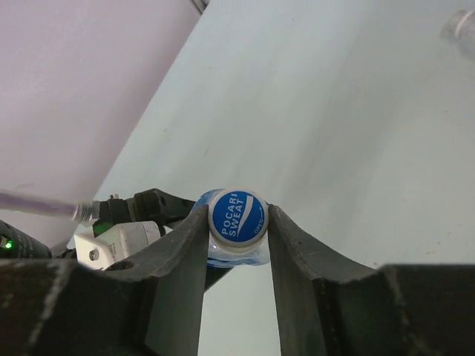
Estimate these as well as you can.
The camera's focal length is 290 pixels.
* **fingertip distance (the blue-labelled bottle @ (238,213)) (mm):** 15
